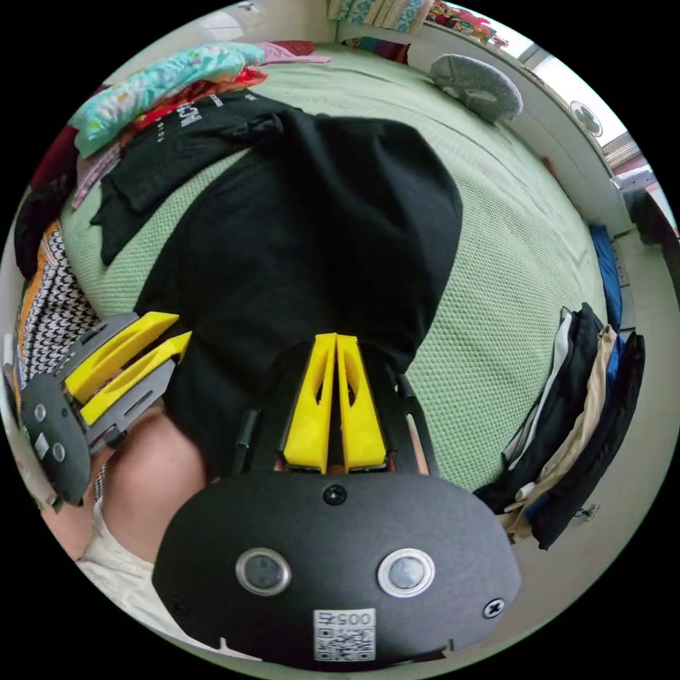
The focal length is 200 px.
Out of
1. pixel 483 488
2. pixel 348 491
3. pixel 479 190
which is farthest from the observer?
pixel 479 190

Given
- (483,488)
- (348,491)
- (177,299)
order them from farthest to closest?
(483,488), (177,299), (348,491)

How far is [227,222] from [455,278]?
0.259 meters

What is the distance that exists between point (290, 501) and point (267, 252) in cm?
18.9

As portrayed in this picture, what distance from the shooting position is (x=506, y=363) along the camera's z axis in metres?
0.205

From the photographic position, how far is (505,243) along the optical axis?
0.224 m

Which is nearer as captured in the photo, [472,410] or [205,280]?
[205,280]

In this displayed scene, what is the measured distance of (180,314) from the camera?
0.507 feet

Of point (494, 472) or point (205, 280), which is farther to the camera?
point (494, 472)

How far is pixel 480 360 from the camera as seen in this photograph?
0.202 metres

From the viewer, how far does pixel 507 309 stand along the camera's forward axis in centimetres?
21.3

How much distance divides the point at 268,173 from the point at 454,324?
0.890ft

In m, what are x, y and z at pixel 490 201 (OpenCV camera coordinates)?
(0.253, -0.240, 0.226)

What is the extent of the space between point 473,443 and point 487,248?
0.261 m

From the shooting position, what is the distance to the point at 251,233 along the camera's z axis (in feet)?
0.539

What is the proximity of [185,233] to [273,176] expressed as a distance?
0.113 metres

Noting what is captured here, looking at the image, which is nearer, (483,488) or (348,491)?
(348,491)

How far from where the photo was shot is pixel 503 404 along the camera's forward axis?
7.98 inches

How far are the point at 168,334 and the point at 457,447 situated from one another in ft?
1.106

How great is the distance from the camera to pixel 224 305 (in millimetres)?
159

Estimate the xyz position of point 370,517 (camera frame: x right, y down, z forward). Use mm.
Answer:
(7, 45, 39)

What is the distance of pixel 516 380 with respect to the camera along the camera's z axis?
0.673ft

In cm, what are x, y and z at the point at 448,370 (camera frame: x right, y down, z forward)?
(11.6, 2.9, 19.6)
